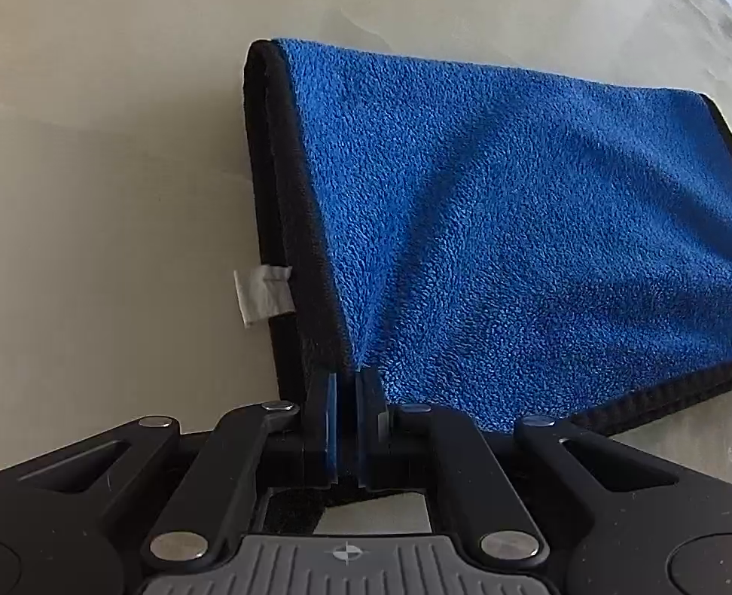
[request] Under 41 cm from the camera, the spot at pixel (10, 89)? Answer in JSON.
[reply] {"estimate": true}
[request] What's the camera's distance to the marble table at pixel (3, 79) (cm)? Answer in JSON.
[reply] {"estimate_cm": 19.8}
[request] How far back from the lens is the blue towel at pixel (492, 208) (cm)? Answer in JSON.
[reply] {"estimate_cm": 20.2}
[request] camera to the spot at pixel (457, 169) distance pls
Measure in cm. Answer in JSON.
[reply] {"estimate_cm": 20.6}
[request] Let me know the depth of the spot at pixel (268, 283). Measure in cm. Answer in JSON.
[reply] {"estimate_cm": 19.1}
